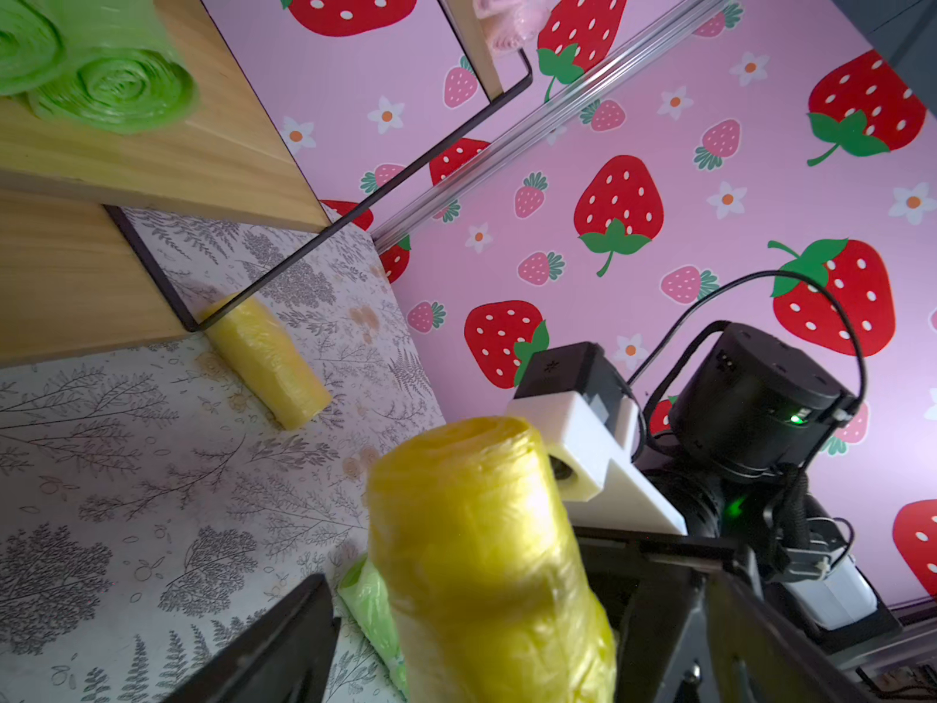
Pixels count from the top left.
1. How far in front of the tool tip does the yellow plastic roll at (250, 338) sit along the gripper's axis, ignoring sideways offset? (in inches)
11.0in
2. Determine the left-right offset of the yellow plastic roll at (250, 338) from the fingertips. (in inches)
left by 10.3in
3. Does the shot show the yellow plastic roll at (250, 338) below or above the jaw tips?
above
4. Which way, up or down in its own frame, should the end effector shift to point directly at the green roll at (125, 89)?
up
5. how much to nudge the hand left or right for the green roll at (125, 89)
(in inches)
left by 6.5in
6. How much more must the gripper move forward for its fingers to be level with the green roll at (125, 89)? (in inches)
5.1in
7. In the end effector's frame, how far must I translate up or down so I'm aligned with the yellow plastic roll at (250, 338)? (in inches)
down by 2.3in
